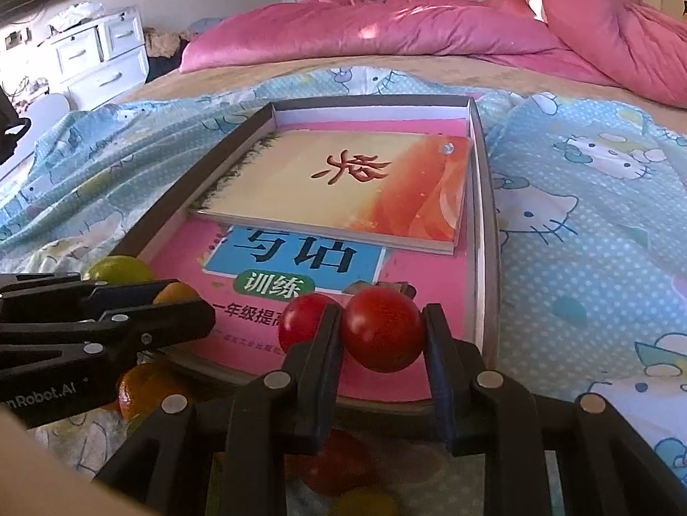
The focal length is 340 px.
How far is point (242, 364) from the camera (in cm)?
14.4
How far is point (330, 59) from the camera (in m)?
0.661
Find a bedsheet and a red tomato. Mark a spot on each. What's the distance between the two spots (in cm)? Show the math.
Bedsheet: pixel (667, 272), depth: about 14.9 cm
Red tomato: pixel (384, 332), depth: about 10.2 cm
Gap across the image: about 16.4 cm
Depth gap = 14.9 - 10.2 = 4.7 cm
Distance = sqrt(gap across the image^2 + depth gap^2) = sqrt(16.4^2 + 4.7^2) = 17.1 cm
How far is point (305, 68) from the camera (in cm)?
57.9
